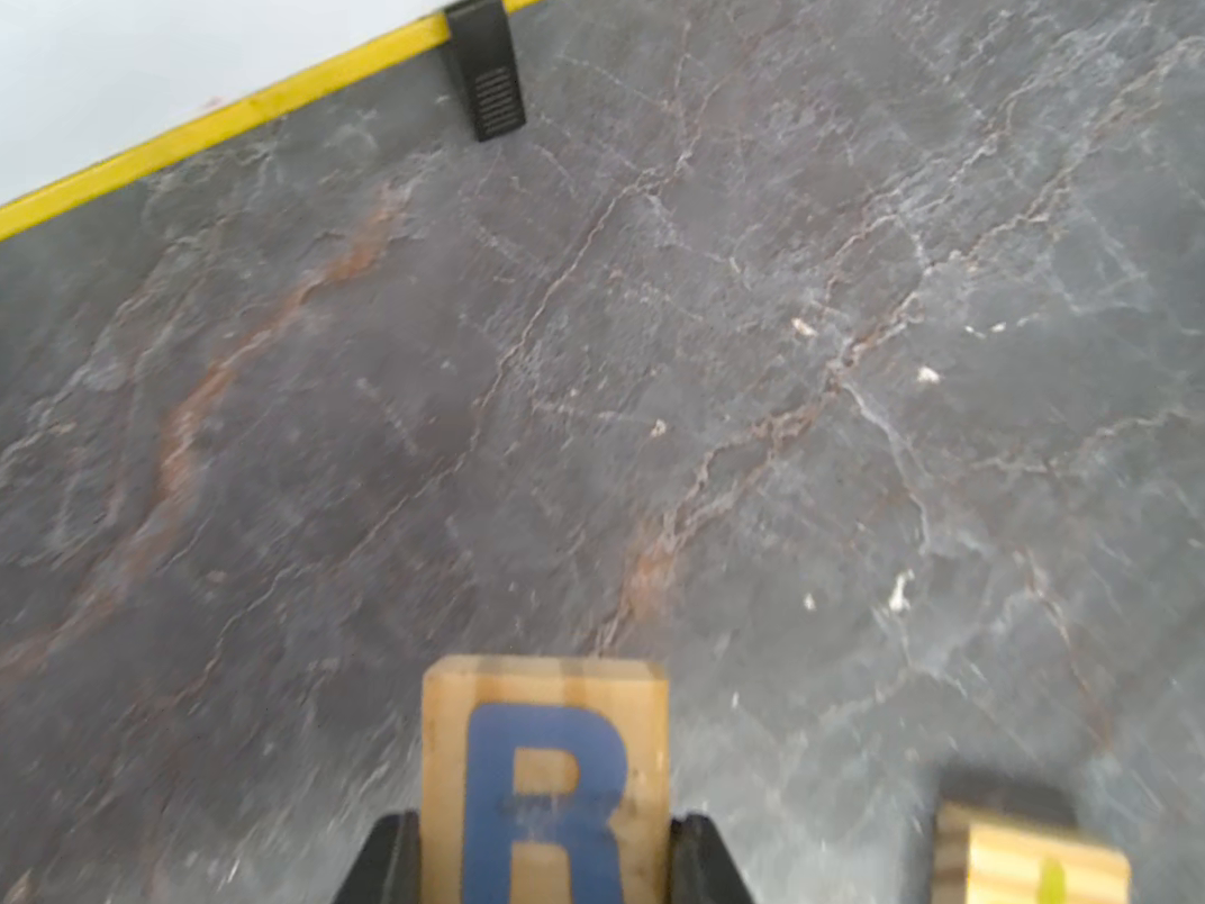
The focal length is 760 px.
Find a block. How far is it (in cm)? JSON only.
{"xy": [547, 776], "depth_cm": 8.8}
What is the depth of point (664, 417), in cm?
17.6
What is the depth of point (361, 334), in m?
0.182
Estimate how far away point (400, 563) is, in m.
0.173
